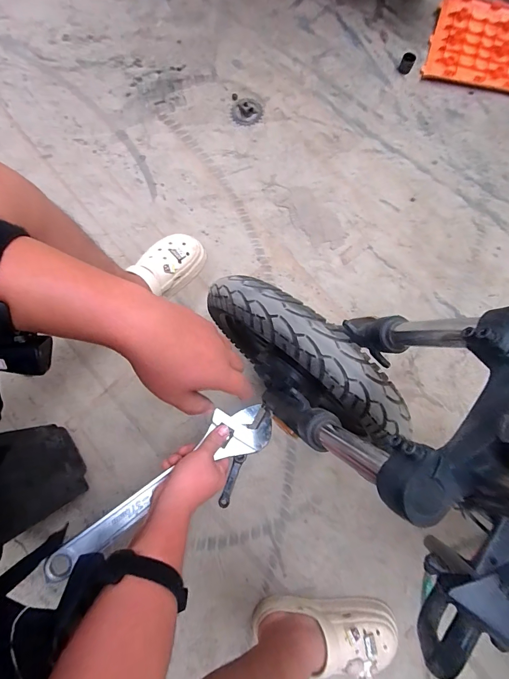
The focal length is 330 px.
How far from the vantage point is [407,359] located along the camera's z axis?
76.3 centimetres

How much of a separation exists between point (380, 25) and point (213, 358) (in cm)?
118.7

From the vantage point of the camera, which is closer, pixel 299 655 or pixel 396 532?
pixel 299 655

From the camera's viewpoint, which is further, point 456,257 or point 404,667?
point 456,257

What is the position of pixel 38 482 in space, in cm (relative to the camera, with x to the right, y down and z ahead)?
(-37.8, 25.1, 58.5)

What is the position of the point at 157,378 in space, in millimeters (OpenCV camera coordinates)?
(-84, 34, 290)

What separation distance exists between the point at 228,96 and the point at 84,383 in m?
0.832

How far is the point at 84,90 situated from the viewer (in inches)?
35.29

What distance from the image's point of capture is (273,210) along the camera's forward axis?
2.762 ft

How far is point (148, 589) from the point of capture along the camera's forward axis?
0.319 m

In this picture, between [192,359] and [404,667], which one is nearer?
[192,359]

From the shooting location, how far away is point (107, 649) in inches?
10.46

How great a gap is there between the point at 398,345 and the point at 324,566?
0.562 meters

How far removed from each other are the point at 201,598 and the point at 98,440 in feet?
1.262

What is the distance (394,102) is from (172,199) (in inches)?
25.25

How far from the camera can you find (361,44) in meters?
0.948

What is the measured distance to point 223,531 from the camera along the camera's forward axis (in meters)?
0.700

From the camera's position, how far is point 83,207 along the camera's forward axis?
84.5 cm

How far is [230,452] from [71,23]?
1236 millimetres

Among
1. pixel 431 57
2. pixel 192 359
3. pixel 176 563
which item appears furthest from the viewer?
pixel 431 57

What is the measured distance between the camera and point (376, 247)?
81.5 cm

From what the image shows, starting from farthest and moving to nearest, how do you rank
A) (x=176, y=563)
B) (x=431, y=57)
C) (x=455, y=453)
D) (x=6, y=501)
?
(x=431, y=57) > (x=6, y=501) > (x=176, y=563) > (x=455, y=453)

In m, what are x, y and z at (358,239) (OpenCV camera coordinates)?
(0.256, -0.245, 0.818)
